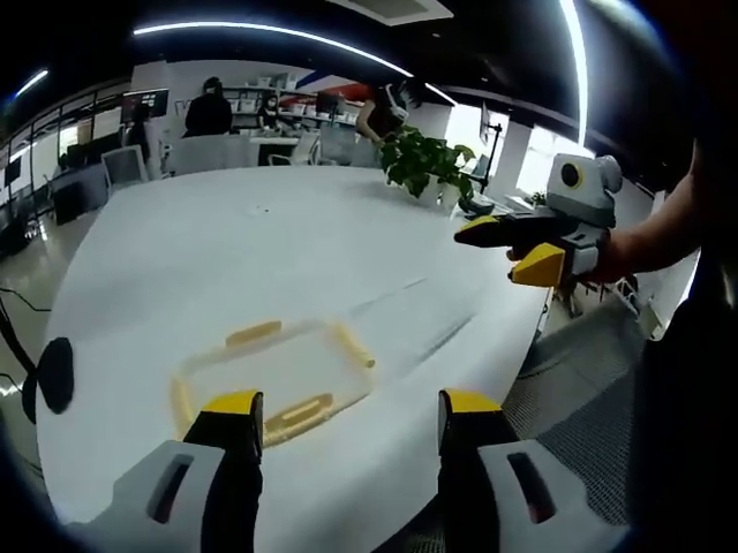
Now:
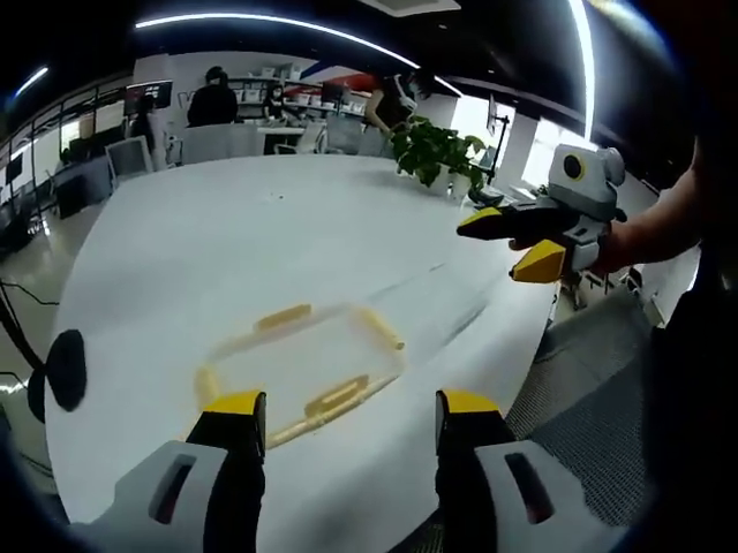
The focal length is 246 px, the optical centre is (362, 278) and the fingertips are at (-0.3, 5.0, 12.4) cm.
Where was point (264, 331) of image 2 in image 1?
[233, 346]
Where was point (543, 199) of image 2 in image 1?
[541, 209]
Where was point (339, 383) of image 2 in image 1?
[302, 400]
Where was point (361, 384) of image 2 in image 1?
[324, 402]
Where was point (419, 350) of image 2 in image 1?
[393, 367]
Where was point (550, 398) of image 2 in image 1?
[535, 415]
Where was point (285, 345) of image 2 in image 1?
[254, 360]
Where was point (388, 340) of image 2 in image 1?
[357, 358]
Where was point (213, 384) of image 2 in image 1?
[185, 396]
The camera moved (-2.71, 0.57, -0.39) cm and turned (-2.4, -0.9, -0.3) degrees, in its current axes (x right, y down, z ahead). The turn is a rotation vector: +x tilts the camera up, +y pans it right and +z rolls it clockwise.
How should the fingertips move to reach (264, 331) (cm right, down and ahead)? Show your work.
Same point in image 1: (233, 346)
Lens distortion: too large to triangulate
Depth ≈ 23.6 cm
Right of the camera ≈ -10.2 cm
Down from the camera ≈ 5.5 cm
From the fingertips = (right, down, depth) − fingertips = (-10.2, 5.5, 23.6) − (-0.3, 5.0, 12.4) = (-9.9, 0.5, 11.2) cm
Would closing now pinch that exact spot? no
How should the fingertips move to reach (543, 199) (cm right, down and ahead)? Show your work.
Same point in image 1: (541, 209)
Lens distortion: too large to triangulate
Depth ≈ 20.8 cm
Right of the camera ≈ 20.3 cm
Down from the camera ≈ -8.8 cm
From the fingertips = (right, down, depth) − fingertips = (20.3, -8.8, 20.8) − (-0.3, 5.0, 12.4) = (20.6, -13.8, 8.4) cm
Would closing now pinch that exact spot? no
